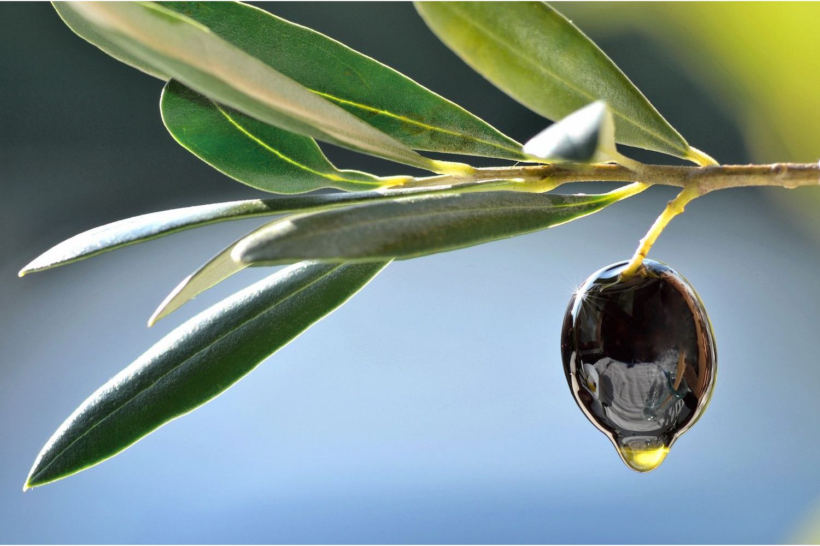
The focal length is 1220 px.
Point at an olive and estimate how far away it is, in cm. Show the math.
Location: (639, 357)
Opposite edges: (625, 261), (652, 469)
Size in pixels = √((652 - 625)² + (469 - 261)²) = 210 px
Real size ≈ 2.4 cm
Distance = focal length · real size / size in pixels = 1220 · 2.4 / 210 = 13.9 cm
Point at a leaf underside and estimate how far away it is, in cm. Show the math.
Location: (206, 218)
Opposite edges: (19, 273), (492, 182)
Size in pixels = √((492 - 19)² + (273 - 182)²) = 482 px
Real size ≈ 5.0 cm
Distance = focal length · real size / size in pixels = 1220 · 5.0 / 482 = 12.7 cm
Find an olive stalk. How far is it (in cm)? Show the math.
Location: (641, 178)
Opposite edges: (402, 184), (818, 184)
Size in pixels = 818 - 402 = 416 px
Real size ≈ 4.5 cm
Distance = focal length · real size / size in pixels = 1220 · 4.5 / 416 = 13.2 cm
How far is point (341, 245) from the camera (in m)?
0.107
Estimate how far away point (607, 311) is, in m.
0.140
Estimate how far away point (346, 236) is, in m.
0.108
